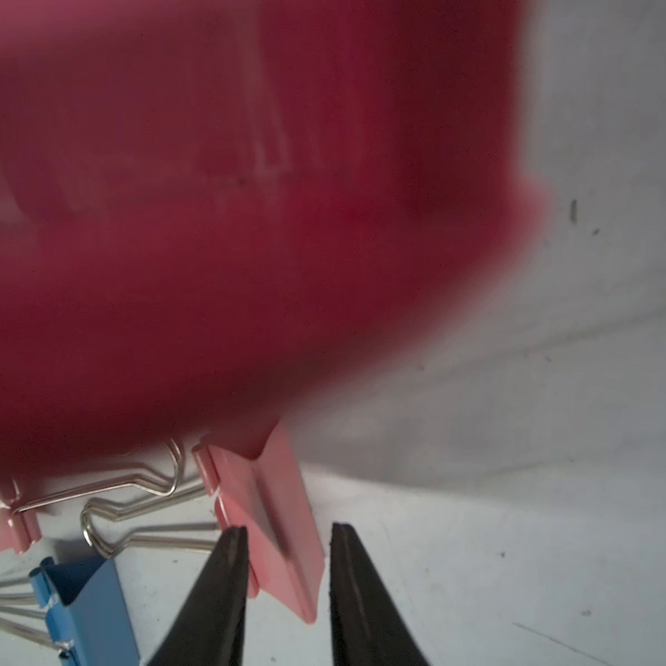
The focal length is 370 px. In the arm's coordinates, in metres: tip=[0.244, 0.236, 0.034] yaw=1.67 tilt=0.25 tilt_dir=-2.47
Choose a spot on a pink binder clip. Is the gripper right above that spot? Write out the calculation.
Pink binder clip: at (265, 495)
Where the gripper would land: (299, 507)
Error right in the picture ≈ -0.009 m
Error up in the picture ≈ 0.005 m
Picture right, in the arm's axes = (cos(yaw), sin(yaw)) = (cos(1.67), sin(1.67)) = (-0.099, 0.995)
Picture up, in the arm's axes = (-sin(yaw), cos(yaw)) = (-0.995, -0.099)
Move = error right × picture right + error up × picture up = -0.009 × (-0.099, 0.995) + 0.005 × (-0.995, -0.099) = (-0.004, -0.009) m
Goal = tip + move = (0.244, 0.236) + (-0.004, -0.009) = (0.240, 0.227) m
Length of the move = √((-0.004)² + (-0.009)²) = 0.010 m
Lined up (within 0.02 m)? 0.010 < 0.02, so yes
